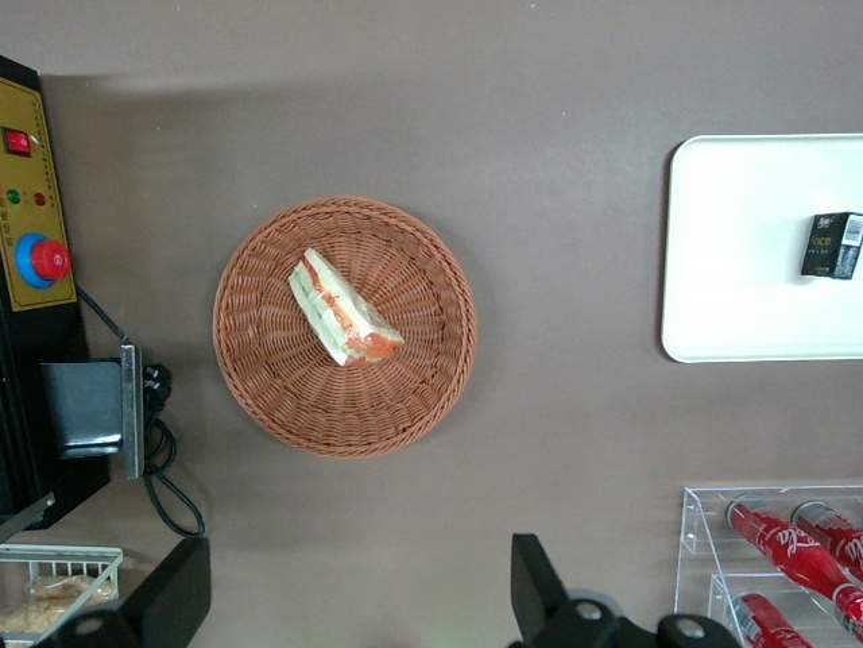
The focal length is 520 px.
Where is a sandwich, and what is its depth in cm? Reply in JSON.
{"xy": [344, 311], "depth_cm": 52.8}
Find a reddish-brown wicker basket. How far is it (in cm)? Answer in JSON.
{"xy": [256, 378], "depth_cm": 60.2}
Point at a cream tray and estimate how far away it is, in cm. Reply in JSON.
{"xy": [728, 270], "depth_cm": 62.5}
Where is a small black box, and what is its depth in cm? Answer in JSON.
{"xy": [832, 246], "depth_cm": 58.4}
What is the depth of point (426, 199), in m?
0.610
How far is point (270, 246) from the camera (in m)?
0.579
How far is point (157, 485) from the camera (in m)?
0.671
